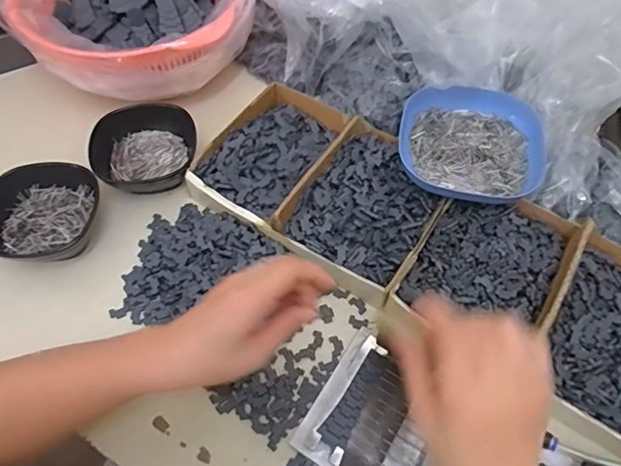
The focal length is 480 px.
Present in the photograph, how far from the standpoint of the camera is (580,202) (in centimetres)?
48.1

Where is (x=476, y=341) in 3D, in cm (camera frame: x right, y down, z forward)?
(9.1, 5.9, 25.8)

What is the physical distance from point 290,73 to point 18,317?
39.6cm

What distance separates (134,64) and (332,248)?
0.280 metres

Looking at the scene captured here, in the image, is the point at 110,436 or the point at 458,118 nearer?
the point at 110,436

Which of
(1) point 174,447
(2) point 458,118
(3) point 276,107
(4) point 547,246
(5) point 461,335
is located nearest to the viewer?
(5) point 461,335

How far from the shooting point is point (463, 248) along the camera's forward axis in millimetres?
455

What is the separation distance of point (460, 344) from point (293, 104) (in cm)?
39.0

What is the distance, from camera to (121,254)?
1.597 ft

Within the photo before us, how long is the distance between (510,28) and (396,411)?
0.408 meters

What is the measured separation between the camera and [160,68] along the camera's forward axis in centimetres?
51.4

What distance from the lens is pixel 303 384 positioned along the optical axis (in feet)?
1.383

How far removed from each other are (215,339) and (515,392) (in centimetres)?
18.0

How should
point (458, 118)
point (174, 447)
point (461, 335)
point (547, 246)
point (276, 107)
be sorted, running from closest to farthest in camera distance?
point (461, 335) < point (174, 447) < point (547, 246) < point (458, 118) < point (276, 107)

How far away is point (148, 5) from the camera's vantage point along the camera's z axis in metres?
0.538

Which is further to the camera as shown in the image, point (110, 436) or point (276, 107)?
point (276, 107)

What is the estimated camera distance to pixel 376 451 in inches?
14.78

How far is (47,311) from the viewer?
1.508 ft

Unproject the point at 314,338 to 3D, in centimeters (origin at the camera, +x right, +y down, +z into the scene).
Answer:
(0.4, 9.8, 44.5)

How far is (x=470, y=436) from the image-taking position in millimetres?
250

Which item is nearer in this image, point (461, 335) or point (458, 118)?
point (461, 335)

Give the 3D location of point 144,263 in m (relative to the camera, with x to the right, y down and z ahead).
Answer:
(-0.162, 0.030, 0.470)

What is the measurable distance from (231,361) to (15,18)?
0.457 metres
